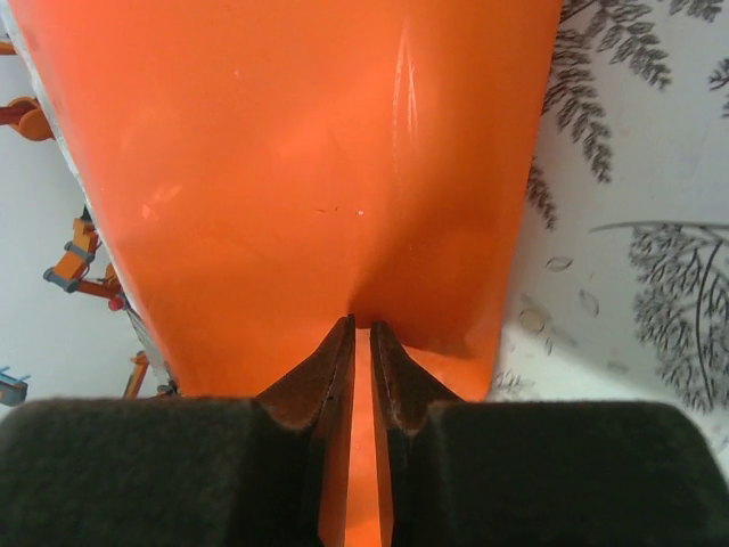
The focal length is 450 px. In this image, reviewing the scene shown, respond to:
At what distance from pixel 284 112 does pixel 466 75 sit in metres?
0.052

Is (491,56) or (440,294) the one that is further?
(440,294)

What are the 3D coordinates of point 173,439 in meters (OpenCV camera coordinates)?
(-0.015, 0.013, 0.035)

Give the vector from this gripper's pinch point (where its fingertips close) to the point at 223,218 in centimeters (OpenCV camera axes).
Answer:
(-4.7, -3.7, 0.4)

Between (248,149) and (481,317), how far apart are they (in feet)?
0.289

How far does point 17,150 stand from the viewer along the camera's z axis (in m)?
0.661

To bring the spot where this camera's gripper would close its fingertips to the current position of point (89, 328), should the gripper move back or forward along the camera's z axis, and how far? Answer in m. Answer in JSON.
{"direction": "forward", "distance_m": 0.639}

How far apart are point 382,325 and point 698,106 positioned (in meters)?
0.095

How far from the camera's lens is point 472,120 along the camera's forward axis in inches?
4.26

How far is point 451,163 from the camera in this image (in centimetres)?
11.5

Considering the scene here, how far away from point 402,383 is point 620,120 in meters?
0.070

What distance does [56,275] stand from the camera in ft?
2.404

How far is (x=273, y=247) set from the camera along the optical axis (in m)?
0.152

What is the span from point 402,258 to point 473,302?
0.026 m

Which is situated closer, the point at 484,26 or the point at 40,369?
the point at 484,26

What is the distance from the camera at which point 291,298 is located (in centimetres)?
16.1

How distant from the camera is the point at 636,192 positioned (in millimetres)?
94

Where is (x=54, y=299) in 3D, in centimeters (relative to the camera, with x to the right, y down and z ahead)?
(-52.2, 4.6, 74.0)

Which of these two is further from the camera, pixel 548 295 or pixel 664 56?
pixel 548 295

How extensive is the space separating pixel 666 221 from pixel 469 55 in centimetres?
5.5

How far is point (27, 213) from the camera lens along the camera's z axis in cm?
68.7

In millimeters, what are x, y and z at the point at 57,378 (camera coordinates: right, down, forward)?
(-539, 187, 772)

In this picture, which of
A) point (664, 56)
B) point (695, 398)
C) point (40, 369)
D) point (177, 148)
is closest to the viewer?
point (664, 56)

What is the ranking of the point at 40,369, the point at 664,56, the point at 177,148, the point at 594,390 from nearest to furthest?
the point at 664,56, the point at 594,390, the point at 177,148, the point at 40,369

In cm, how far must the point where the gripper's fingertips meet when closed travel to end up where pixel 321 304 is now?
1.7

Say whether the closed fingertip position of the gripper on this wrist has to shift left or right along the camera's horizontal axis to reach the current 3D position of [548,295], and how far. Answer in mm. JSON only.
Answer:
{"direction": "right", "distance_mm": 51}

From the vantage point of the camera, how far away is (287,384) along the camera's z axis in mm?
90
